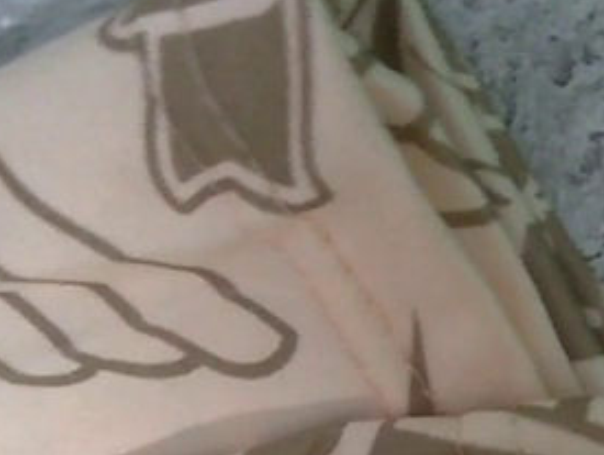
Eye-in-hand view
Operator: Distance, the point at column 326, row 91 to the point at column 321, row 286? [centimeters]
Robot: 2.2 centimeters
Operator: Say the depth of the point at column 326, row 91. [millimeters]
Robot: 86 millimeters
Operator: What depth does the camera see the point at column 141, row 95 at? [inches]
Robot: 3.7 inches
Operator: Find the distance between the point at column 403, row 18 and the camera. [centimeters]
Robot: 9.1 centimeters
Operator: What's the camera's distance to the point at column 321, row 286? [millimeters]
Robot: 96 millimeters
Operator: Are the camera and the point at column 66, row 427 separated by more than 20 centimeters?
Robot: No
